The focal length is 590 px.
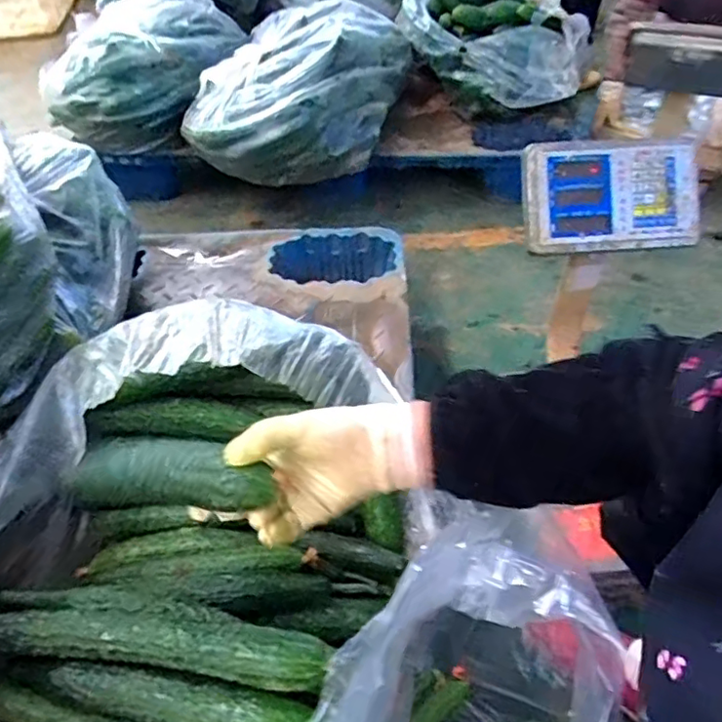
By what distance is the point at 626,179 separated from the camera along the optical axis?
0.82m

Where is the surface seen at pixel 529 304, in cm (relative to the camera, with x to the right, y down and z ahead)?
(36.2, -12.0, 125.0)

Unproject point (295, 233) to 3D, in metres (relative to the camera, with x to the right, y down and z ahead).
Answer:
(-0.126, -0.245, 1.144)

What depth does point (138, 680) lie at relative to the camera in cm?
44.9

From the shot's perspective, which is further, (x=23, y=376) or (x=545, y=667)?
(x=23, y=376)

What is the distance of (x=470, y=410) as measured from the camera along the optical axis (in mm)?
415

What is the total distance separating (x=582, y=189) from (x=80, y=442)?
709 mm

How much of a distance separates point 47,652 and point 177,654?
0.11 meters

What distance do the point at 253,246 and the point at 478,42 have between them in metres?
0.73

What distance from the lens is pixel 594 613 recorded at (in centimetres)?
37.8

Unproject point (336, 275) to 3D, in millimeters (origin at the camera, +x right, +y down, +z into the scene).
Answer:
(-49, -169, 1175)

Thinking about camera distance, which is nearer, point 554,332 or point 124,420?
point 124,420

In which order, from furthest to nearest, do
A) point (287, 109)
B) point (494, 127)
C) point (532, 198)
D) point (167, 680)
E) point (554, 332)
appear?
point (494, 127) → point (287, 109) → point (554, 332) → point (532, 198) → point (167, 680)

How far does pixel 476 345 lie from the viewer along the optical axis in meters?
1.15

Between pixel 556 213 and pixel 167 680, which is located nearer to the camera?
pixel 167 680

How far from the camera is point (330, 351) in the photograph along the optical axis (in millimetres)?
621

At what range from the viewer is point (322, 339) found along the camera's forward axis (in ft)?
2.07

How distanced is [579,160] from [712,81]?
730 mm

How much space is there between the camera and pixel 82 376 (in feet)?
1.99

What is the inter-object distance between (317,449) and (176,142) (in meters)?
1.15

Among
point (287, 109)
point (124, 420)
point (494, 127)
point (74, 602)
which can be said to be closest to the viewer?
point (74, 602)

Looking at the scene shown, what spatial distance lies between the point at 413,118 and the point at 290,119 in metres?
0.46

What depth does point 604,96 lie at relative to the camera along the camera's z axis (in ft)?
5.52
